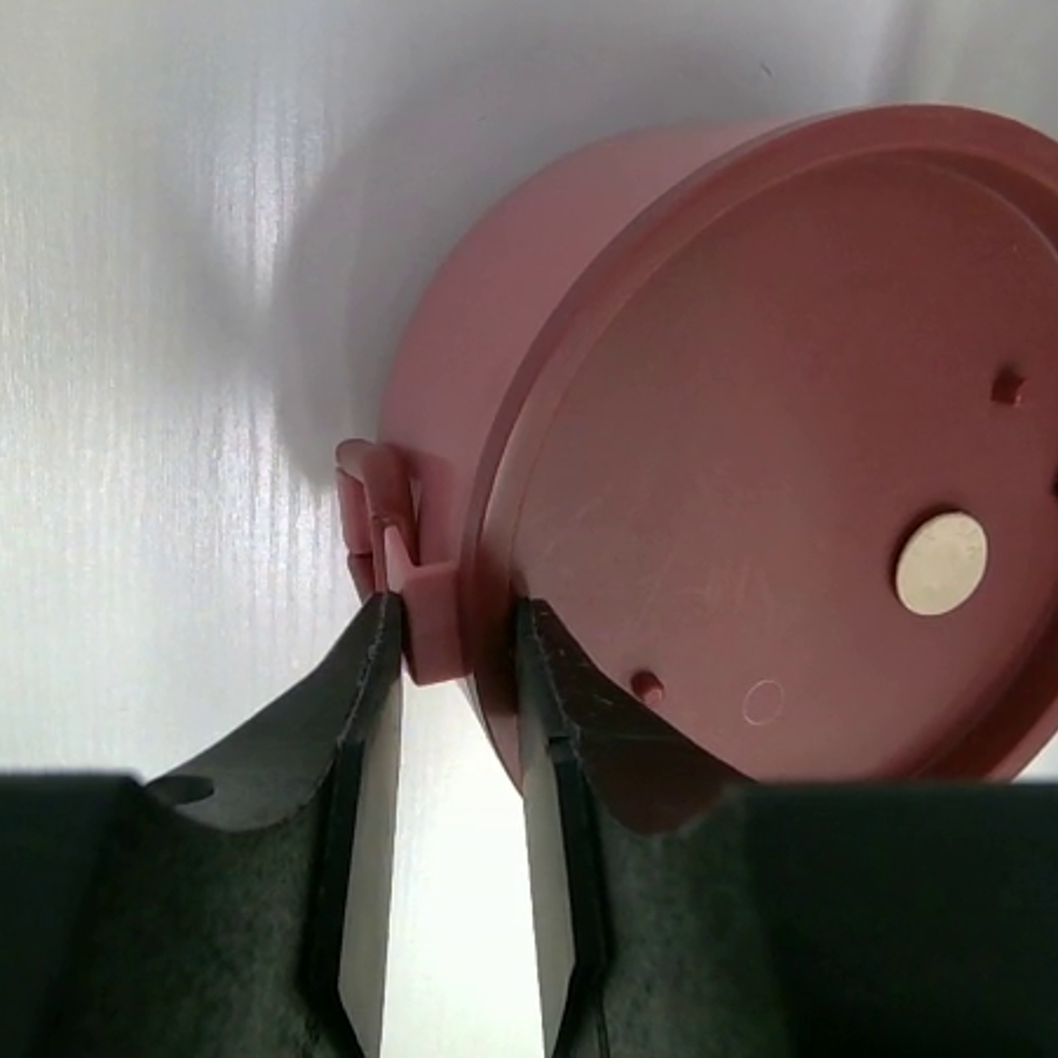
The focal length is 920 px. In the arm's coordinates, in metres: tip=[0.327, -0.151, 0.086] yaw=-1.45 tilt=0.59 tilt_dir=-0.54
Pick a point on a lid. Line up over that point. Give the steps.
Lid: at (829, 378)
Where the gripper would land: (468, 622)
Gap right in the image ≈ 0.063 m
Gap up in the image ≈ 0.037 m
Image right, in the arm's axes = (cos(yaw), sin(yaw)) = (cos(-1.45), sin(-1.45)) = (0.121, -0.993)
Image up, in the arm's axes = (-sin(yaw), cos(yaw)) = (0.993, 0.121)
Move = gap right · image right + gap up · image up = 0.063 · (0.121, -0.993) + 0.037 · (0.993, 0.121) = (0.044, -0.058) m
Target = tip + move = (0.327, -0.151) + (0.044, -0.058) = (0.371, -0.209) m
Length of the move = √(0.044² + (-0.058)²) = 0.073 m
Lined up before the move (within 0.02 m)? 0.073 ≥ 0.02, so no
